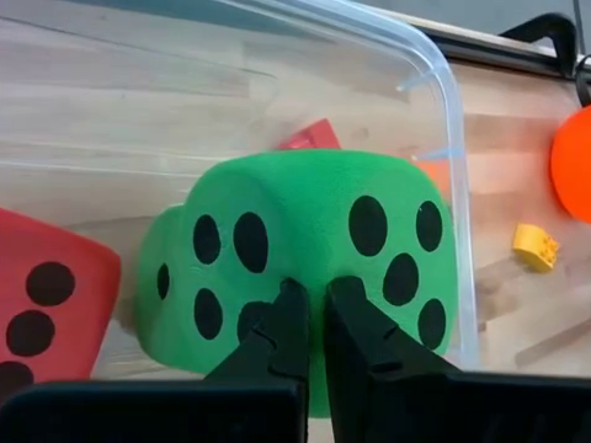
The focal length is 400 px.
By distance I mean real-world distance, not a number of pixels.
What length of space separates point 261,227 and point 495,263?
39.9 cm

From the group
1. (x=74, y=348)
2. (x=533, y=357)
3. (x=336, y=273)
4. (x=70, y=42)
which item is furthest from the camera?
(x=533, y=357)

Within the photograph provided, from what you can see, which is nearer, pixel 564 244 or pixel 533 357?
pixel 533 357

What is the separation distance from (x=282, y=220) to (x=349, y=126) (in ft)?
0.839

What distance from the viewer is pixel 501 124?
1.530 ft

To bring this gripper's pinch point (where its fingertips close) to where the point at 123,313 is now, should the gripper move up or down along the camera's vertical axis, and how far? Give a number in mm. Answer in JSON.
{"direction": "down", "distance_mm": 36}

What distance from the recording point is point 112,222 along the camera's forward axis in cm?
23.6

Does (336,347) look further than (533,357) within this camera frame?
No

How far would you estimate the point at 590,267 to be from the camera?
548 millimetres

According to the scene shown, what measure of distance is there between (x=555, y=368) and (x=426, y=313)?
1.521 feet

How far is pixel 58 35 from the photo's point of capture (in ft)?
0.748

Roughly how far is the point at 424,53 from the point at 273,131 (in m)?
0.149

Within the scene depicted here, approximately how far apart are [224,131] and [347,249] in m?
0.198

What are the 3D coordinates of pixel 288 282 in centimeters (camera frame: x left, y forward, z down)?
(0.2, 10.3, 1.6)

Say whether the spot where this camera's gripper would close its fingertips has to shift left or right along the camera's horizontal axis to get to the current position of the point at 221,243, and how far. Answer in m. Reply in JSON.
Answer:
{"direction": "left", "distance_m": 0.026}

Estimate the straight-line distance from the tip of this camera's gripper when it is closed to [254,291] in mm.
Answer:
15

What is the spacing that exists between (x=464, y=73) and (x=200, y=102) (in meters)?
0.306

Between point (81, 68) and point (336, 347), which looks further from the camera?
point (81, 68)

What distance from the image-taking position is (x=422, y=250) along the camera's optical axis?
0.428 feet

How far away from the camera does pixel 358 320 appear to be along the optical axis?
7.9 cm

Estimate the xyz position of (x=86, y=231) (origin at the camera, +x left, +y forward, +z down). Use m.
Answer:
(0.124, 0.228, 0.006)

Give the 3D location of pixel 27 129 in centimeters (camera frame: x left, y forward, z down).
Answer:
(15.2, 21.5, -5.2)

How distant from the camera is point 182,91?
0.267 m

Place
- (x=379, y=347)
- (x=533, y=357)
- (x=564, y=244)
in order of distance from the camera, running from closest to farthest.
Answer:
(x=379, y=347)
(x=533, y=357)
(x=564, y=244)

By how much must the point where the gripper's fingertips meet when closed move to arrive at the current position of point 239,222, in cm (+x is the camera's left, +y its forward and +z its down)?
(2.0, 0.7, -2.0)

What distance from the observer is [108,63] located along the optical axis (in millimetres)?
242

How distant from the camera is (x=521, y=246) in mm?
451
